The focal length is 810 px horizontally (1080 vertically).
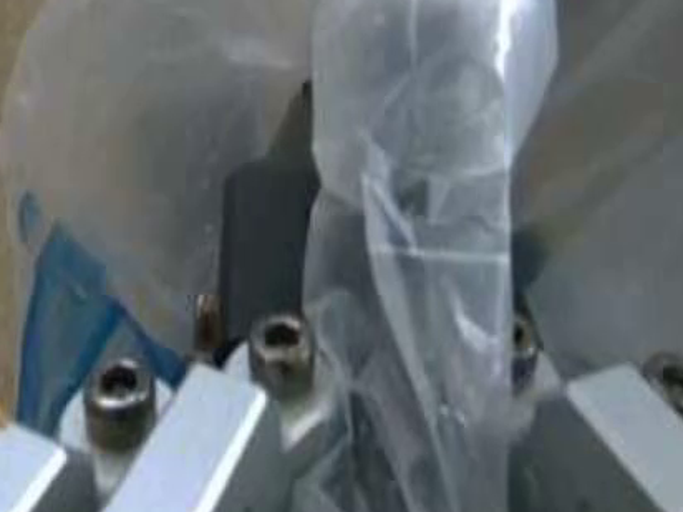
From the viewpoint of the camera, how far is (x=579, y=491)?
0.095 meters

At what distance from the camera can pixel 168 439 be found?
86 mm

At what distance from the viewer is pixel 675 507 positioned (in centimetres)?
8.1

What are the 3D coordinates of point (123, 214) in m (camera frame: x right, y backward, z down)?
(-0.043, -0.157, -0.006)

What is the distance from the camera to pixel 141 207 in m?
0.155

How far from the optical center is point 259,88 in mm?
138

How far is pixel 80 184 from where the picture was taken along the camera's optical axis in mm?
159

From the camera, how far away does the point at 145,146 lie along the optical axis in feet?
0.496

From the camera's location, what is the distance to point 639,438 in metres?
0.089

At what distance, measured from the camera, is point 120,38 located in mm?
148
